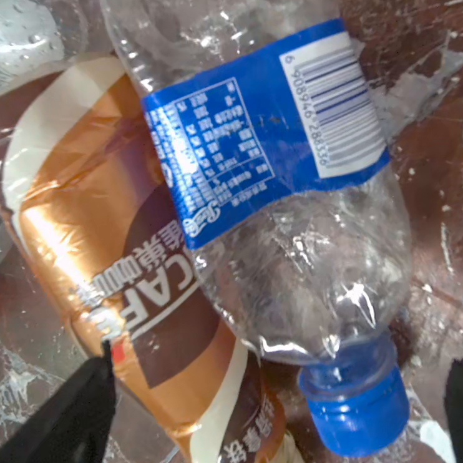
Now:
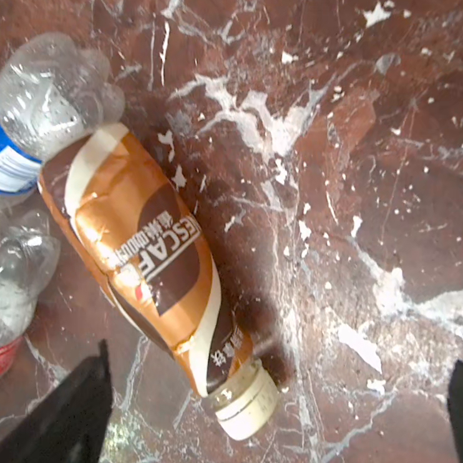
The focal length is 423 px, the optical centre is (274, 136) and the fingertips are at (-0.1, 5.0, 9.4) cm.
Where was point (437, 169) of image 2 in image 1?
out of view
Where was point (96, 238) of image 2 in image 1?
[54, 253]
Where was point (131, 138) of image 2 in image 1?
[126, 88]
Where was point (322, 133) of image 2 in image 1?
[455, 126]
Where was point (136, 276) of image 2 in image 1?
[117, 324]
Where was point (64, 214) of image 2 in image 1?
[2, 206]
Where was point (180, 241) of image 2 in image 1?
[193, 275]
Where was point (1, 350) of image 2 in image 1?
out of view
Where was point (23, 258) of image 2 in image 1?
out of view
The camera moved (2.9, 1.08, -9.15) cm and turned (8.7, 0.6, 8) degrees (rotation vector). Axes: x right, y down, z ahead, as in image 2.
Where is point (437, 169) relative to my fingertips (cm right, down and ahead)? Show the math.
In image 1: out of view, so can't triangulate
Depth by eye ~ 20.1 cm
Right of the camera ~ 7.8 cm
Down from the camera ~ 1.4 cm
Offset = (right, down, depth) - fingertips = (7.8, 1.4, 20.1) - (-0.1, 5.0, 9.4) = (7.9, -3.6, 10.7) cm
Would closing now pinch that exact spot? no
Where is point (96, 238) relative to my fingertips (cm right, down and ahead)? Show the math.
In image 1: (54, 253)
Lens distortion: small
Corrected for the turn = (54, 253) rotated by (-8.7, -0.6, -8) degrees = (59, 359)
Parallax in y = 359 - 238 = 121 px
Pixels from centre = 359 - 136 = 223 px
Depth = (focal length * move down - pixels from centre * move ahead) / parallax = (423 * 1.08 - 223 * (-9.15)) / 121 = (456.84 - (-2040.45)) / 121 = 2497.29 / 121 = 20.6 cm
Right of the camera ~ -8.7 cm
Down from the camera ~ 4.6 cm
Offset = (right, down, depth) - fingertips = (-8.7, 4.6, 20.6) - (-0.1, 5.0, 9.4) = (-8.6, -0.4, 11.2) cm
Would closing now pinch that exact spot? no
